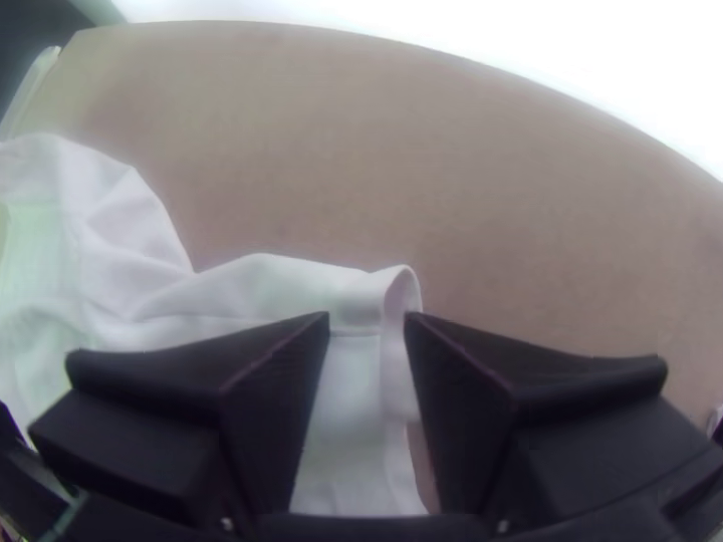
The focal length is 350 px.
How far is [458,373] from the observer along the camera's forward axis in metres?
0.07

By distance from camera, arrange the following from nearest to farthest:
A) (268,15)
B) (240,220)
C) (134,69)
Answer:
(240,220)
(268,15)
(134,69)

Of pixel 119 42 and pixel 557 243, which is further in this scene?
pixel 119 42

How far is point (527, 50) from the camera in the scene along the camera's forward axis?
138 millimetres

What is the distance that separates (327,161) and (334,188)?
0.049 feet

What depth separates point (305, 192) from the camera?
156 mm

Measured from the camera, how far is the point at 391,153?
14.8 cm

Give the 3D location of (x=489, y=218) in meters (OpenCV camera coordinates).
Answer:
(0.052, -0.021, 0.133)

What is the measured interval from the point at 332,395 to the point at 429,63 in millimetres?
160

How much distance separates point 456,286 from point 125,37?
430mm

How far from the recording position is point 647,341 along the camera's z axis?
0.350 ft

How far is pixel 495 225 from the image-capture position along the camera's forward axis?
132 millimetres

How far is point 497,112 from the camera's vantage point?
13.8cm

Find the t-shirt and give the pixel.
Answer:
(288, 287)

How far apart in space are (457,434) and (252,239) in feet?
0.42

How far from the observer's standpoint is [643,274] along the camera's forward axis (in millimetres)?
111

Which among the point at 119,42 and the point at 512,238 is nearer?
the point at 512,238

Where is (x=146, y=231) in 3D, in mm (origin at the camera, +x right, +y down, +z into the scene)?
(-117, -18, 160)
